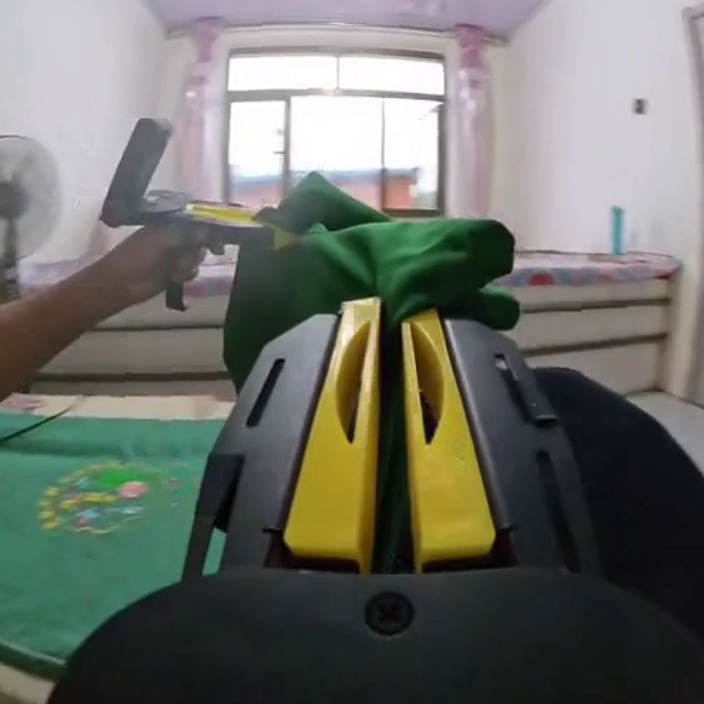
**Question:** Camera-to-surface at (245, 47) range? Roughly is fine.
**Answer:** 3.9 metres.

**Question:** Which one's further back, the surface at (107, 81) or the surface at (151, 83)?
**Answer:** The surface at (151, 83).

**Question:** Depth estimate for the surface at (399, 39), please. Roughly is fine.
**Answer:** 4.0 metres.

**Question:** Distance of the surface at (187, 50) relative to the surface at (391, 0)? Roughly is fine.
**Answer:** 2.5 metres.

